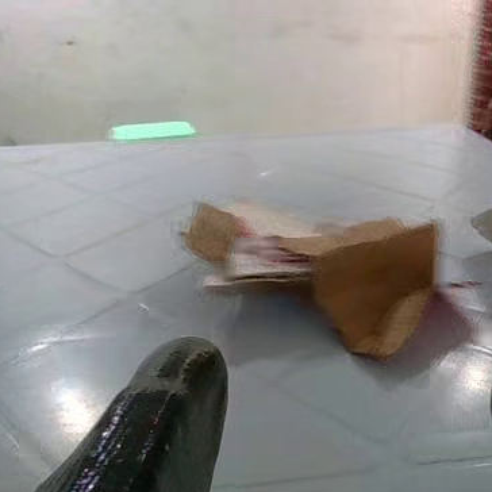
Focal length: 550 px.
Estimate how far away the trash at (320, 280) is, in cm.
36.0
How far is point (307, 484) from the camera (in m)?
0.232
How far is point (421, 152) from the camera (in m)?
0.831
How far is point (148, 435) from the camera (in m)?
0.068
